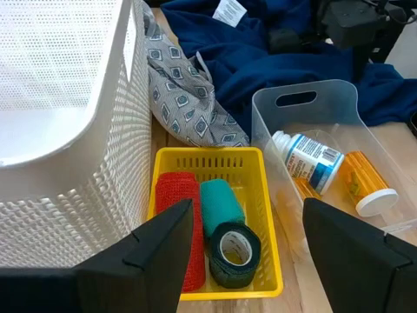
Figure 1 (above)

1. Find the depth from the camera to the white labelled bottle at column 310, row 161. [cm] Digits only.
31.4
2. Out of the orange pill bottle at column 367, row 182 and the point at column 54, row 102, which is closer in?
orange pill bottle at column 367, row 182
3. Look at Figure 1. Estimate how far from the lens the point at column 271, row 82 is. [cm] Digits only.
38.1
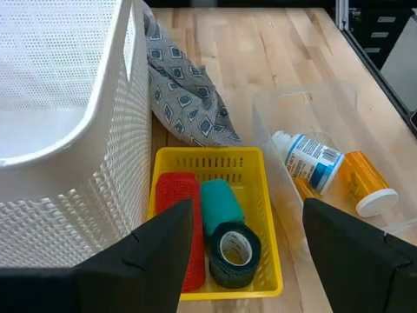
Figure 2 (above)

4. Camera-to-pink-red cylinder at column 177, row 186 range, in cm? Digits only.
26.9
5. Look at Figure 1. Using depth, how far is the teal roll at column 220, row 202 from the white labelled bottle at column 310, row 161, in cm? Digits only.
11.4
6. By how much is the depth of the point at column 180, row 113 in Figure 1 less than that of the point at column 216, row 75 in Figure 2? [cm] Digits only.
18.4
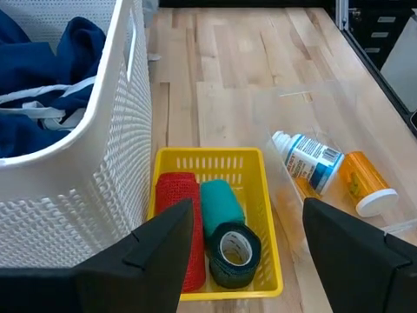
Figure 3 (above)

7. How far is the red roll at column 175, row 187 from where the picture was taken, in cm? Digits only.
26.9
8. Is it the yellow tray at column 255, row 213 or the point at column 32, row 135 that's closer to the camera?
point at column 32, row 135
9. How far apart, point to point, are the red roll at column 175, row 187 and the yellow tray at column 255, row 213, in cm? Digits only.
9.1
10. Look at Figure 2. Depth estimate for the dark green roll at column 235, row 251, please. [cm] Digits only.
25.6
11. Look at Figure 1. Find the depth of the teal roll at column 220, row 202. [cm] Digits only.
28.3
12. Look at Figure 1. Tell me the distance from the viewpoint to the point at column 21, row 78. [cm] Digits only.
36.4
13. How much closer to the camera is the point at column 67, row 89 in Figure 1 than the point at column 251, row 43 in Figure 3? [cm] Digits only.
19.5
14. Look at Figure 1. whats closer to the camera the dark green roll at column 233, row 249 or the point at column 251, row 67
dark green roll at column 233, row 249
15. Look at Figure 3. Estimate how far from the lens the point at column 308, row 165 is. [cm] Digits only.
31.4
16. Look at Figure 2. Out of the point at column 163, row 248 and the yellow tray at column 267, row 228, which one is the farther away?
yellow tray at column 267, row 228
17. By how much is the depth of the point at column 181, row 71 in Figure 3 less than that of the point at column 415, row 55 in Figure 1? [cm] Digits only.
179.5
